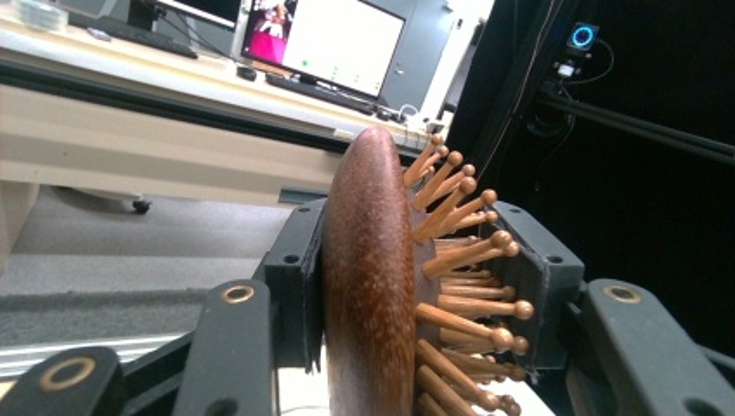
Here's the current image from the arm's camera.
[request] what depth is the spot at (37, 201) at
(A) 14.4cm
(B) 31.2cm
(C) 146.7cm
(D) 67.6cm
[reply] (C) 146.7cm
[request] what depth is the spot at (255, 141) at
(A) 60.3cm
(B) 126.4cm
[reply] (B) 126.4cm
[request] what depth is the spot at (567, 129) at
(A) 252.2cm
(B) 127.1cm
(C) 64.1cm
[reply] (B) 127.1cm
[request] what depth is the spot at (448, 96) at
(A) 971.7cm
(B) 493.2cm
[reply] (B) 493.2cm
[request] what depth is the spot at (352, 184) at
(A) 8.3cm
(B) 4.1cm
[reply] (A) 8.3cm
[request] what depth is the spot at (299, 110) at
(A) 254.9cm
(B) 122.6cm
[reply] (B) 122.6cm
